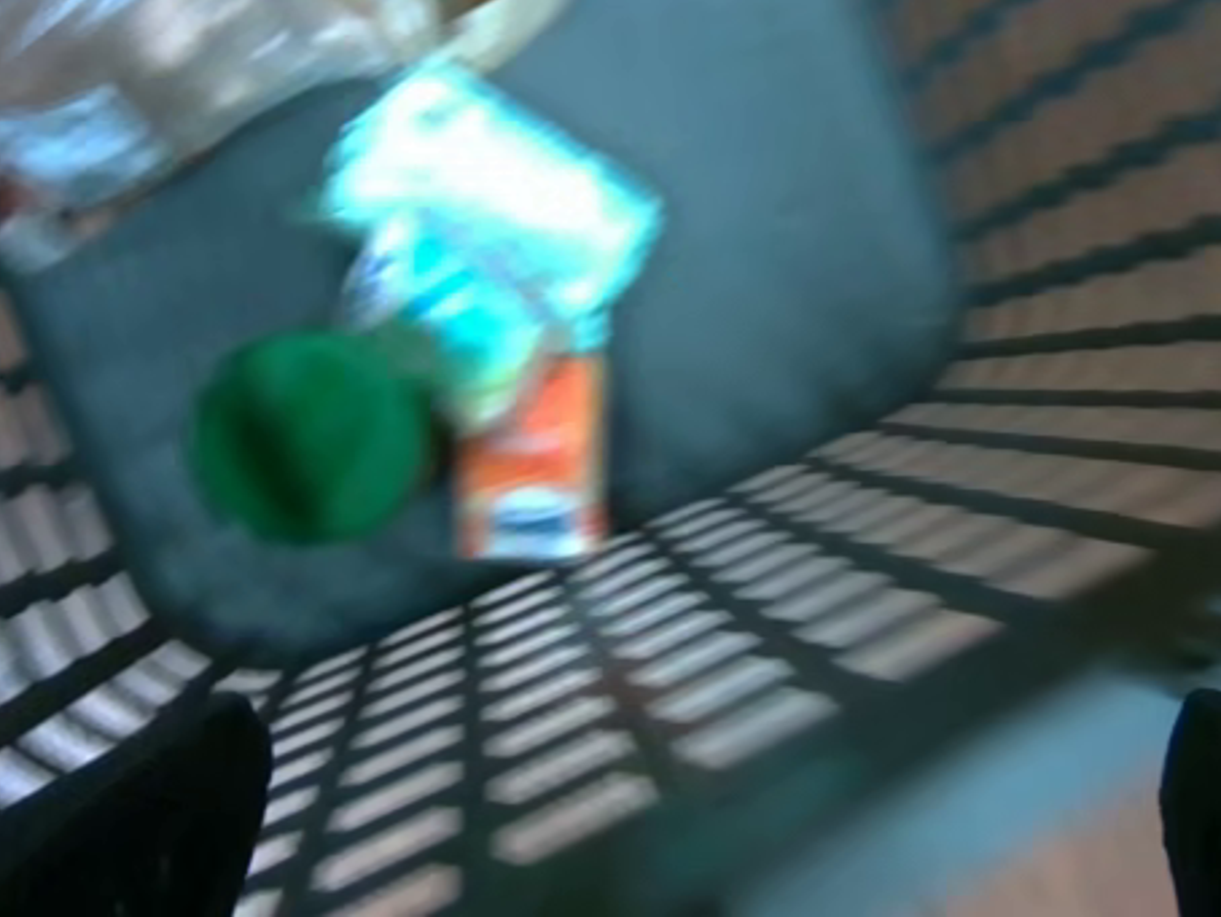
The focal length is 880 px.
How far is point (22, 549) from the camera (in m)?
0.26
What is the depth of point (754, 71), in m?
0.39
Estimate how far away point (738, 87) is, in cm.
38.6
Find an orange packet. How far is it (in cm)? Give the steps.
Pixel: (531, 469)
Opposite edges: (529, 399), (531, 561)
Size in the image = sqrt((531 - 529)^2 + (561 - 399)^2) = 162 px
Physical size: about 6.0 cm
Distance = focal length * physical size / size in the image = 880 * 6.0 / 162 = 32.6 cm
